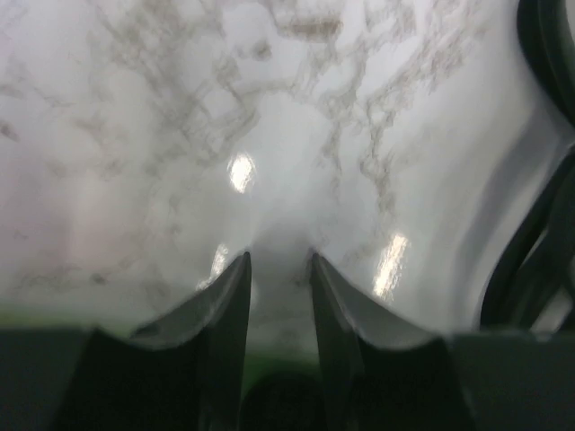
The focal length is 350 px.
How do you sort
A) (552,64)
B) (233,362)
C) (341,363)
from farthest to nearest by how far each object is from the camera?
(552,64)
(233,362)
(341,363)

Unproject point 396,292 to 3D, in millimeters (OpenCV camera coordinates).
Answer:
(47, 32, 149)

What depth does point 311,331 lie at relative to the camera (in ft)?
0.51

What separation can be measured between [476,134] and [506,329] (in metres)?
0.08

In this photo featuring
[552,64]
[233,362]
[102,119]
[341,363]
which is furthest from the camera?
[102,119]

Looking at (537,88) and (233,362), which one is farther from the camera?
(537,88)

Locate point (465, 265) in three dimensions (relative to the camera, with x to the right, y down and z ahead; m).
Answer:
(0.074, 0.020, 0.144)

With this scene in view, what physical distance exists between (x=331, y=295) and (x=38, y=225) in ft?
0.49

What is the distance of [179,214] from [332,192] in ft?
0.23

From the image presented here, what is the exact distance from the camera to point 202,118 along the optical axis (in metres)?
0.15

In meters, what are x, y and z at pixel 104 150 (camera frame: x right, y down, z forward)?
(-0.083, -0.030, 0.159)

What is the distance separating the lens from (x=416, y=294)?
14.8cm

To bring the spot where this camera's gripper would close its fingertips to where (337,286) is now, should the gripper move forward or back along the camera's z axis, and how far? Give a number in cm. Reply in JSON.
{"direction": "back", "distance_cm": 4.2}

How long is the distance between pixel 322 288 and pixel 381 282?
0.151ft

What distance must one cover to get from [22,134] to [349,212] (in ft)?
0.51

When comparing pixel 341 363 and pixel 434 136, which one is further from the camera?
pixel 434 136

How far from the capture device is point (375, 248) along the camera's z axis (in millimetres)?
148

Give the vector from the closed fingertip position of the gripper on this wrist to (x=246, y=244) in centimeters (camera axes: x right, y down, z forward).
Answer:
(-1.5, -0.8, 0.6)

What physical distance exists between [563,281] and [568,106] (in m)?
0.07

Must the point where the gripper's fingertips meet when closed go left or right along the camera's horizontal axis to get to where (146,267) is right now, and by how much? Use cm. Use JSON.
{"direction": "left", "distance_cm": 6.3}

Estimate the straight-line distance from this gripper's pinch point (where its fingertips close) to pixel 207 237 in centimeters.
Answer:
3.6

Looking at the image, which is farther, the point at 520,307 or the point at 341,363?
the point at 520,307

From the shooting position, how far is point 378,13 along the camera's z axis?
0.14 m

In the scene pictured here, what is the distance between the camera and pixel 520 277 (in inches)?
5.42

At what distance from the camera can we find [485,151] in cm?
13.9

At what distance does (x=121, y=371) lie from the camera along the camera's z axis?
0.04 metres

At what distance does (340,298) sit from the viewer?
0.10 m
